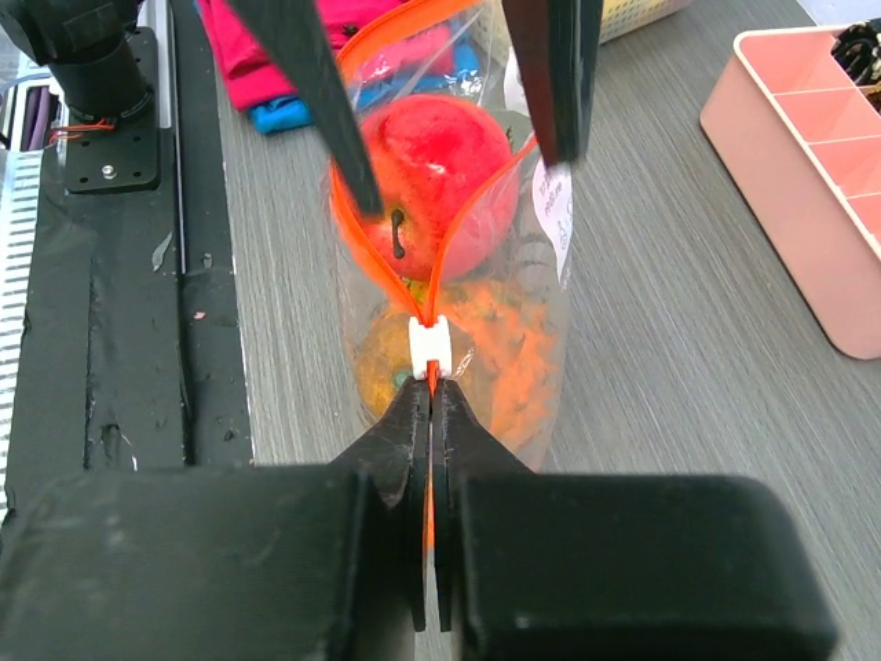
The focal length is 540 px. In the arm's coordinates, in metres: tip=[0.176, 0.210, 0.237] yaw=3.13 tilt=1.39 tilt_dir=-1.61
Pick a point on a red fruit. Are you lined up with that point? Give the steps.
Red fruit: pixel (435, 148)
Where the gripper would land if it went straight down: (432, 395)
Gap right in the picture ≈ 0.002 m
Gap up in the picture ≈ 0.114 m
Picture right, in the arm's axes = (cos(yaw), sin(yaw)) = (cos(3.13), sin(3.13)) = (-1.000, 0.012)
Picture up, in the arm's axes = (-sin(yaw), cos(yaw)) = (-0.012, -1.000)
Move = gap right · picture right + gap up · picture up = 0.002 · (-1.000, 0.012) + 0.114 · (-0.012, -1.000) = (-0.003, -0.114) m
New position = tip + move = (0.176, 0.210) + (-0.003, -0.114) = (0.173, 0.096) m
Length of the move = √((-0.003)² + (-0.114)²) = 0.114 m
Lined up (within 0.02 m)? 0.114 ≥ 0.02, so no
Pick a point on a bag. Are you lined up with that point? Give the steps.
Bag: pixel (410, 254)
Where the gripper would land if it went straight down: (432, 395)
Gap right in the picture ≈ -0.006 m
Gap up in the picture ≈ 0.074 m
Picture right, in the arm's axes = (cos(yaw), sin(yaw)) = (cos(3.13), sin(3.13)) = (-1.000, 0.012)
Picture up, in the arm's axes = (-sin(yaw), cos(yaw)) = (-0.012, -1.000)
Move = gap right · picture right + gap up · picture up = -0.006 · (-1.000, 0.012) + 0.074 · (-0.012, -1.000) = (0.005, -0.074) m
New position = tip + move = (0.176, 0.210) + (0.005, -0.074) = (0.181, 0.136) m
Length of the move = √(0.005² + (-0.074)²) = 0.074 m
Lined up (within 0.02 m)? 0.074 ≥ 0.02, so no
